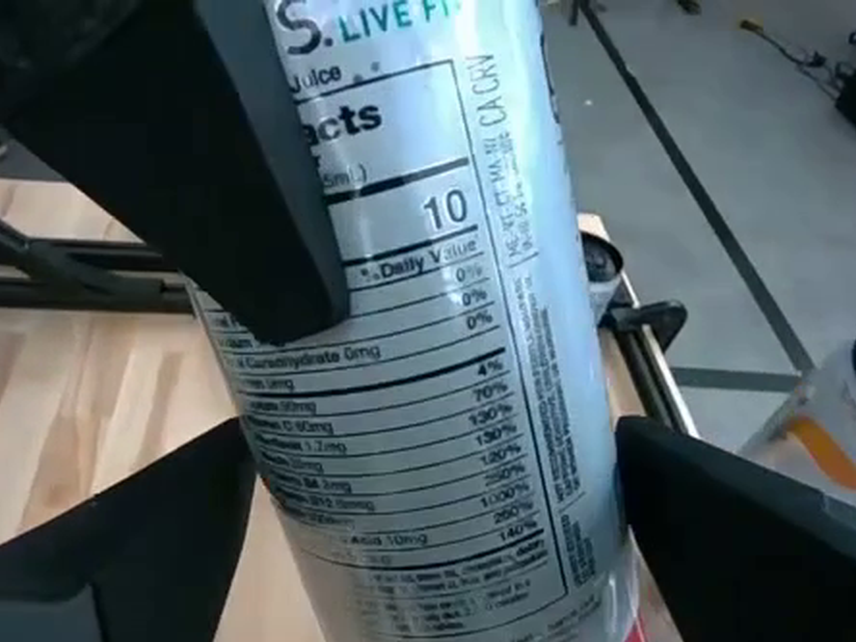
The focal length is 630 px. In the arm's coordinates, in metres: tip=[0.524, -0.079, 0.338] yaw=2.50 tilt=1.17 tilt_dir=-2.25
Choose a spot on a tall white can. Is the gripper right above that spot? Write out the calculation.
Tall white can: at (425, 413)
Spot straight below the gripper: (448, 447)
Offset right in the picture ≈ -0.009 m
Offset up in the picture ≈ -0.018 m, ignoring height (the point only appears above the landing spot because of the viewpoint)
Picture right, in the arm's axes = (cos(yaw), sin(yaw)) = (cos(2.50), sin(2.50)) = (-0.801, 0.598)
Picture up, in the arm's axes = (-sin(yaw), cos(yaw)) = (-0.598, -0.801)
Move = offset right · picture right + offset up · picture up = -0.009 · (-0.801, 0.598) + (-0.018) · (-0.598, -0.801) = (0.018, 0.009) m
Target = tip + move = (0.524, -0.079) + (0.018, 0.009) = (0.542, -0.070) m
Length of the move = √(0.018² + 0.009²) = 0.02012 m
Lined up (within 0.02 m)? 0.02012 ≥ 0.02, so no
